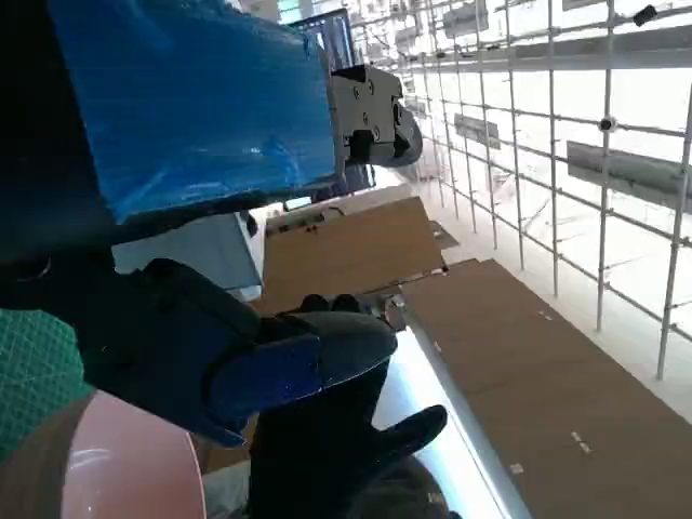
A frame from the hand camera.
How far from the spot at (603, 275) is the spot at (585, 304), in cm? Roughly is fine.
28
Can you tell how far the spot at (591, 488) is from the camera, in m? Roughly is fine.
1.70
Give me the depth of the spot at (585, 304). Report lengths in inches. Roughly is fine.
121
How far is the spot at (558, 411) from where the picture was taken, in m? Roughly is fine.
2.04
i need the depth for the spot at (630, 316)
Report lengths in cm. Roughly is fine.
278
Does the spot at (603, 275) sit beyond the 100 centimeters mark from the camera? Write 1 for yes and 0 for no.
1
